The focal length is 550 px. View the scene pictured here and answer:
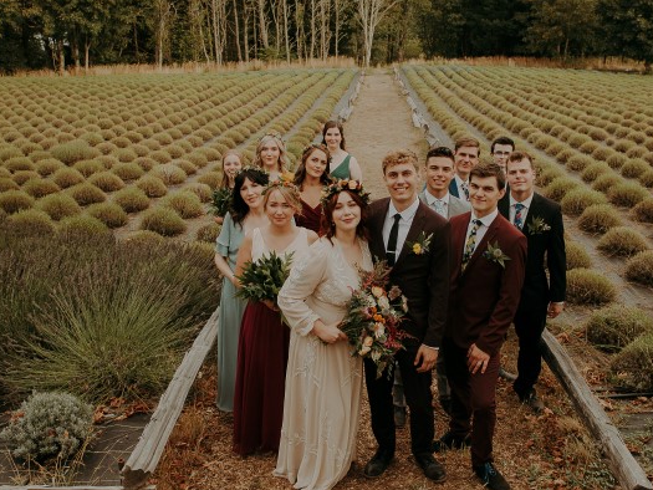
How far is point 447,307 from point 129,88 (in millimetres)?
25281

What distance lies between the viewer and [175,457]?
435 centimetres

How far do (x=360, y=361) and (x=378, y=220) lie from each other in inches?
37.0

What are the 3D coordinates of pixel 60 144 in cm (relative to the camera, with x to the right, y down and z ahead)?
(-703, -271, 1539)

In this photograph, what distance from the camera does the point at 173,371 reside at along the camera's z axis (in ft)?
16.5

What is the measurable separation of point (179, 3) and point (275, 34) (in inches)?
419

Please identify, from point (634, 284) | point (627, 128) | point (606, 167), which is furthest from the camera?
point (627, 128)

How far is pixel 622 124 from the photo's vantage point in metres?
16.5

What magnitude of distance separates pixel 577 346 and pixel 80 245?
6098 millimetres

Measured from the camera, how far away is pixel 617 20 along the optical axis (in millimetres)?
35114

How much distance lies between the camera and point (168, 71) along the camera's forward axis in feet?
121

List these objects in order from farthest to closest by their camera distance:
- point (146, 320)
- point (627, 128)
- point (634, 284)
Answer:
point (627, 128) > point (634, 284) > point (146, 320)

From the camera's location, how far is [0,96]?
77.7 ft

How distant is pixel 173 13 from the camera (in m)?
46.0

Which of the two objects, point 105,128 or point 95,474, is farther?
point 105,128

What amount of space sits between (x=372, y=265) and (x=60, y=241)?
17.5 ft

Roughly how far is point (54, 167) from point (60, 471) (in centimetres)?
1091

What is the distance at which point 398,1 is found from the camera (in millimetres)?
53341

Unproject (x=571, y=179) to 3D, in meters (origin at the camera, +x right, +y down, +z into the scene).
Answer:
(5.35, -1.42, 11.43)

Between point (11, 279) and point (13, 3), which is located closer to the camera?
point (11, 279)

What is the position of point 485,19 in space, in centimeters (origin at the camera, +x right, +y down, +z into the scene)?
(1336, -1898, 4393)

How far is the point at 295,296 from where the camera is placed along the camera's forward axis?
344 cm

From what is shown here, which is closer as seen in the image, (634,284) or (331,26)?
(634,284)
